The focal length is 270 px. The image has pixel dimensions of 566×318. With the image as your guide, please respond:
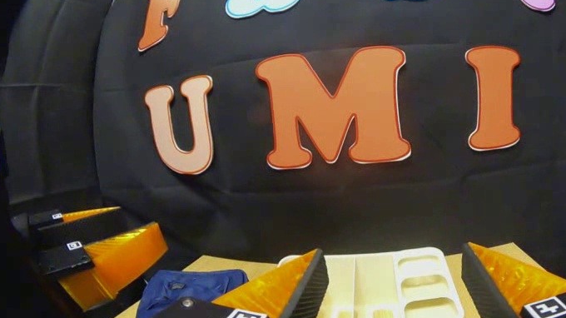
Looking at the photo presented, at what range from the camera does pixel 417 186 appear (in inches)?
24.11

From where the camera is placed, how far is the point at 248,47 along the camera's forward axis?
654mm

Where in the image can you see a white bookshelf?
(421,312)

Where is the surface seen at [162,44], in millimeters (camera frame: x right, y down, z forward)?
(-419, -375, 722)

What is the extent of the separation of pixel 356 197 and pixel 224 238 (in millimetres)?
463

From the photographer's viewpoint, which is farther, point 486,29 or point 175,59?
point 175,59

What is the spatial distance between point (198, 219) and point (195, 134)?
0.30m

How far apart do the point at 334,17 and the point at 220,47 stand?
1.055 ft

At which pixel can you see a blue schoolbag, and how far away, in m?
(193, 288), 0.567 m

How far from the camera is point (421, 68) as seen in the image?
1.751 ft

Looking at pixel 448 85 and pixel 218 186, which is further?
pixel 218 186

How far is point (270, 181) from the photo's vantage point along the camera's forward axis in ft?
2.38

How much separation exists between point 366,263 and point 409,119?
39.3cm

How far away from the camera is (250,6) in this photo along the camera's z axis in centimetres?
63.2

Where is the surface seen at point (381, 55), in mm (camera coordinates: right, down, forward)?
(218, -278, 552)

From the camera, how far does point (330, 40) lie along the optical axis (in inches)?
23.11

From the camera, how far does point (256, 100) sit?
0.68m

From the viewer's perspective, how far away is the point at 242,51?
0.66 m
